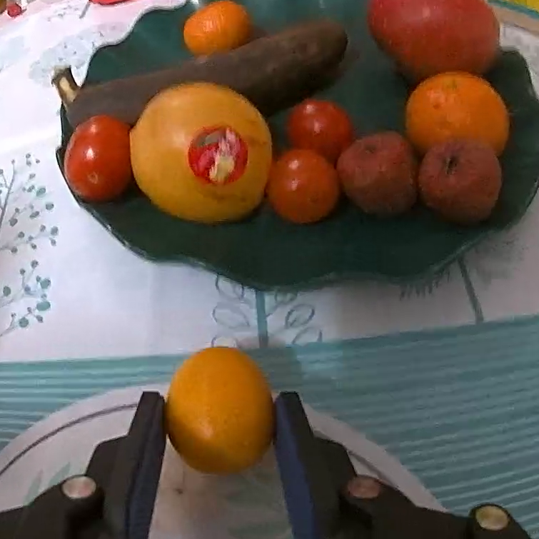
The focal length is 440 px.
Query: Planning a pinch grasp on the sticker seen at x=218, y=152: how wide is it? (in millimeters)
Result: 20 mm
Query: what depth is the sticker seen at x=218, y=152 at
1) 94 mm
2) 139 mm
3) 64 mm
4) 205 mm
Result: 2) 139 mm
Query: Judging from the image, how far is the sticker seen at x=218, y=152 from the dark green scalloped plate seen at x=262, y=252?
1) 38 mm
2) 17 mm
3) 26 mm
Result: 1) 38 mm
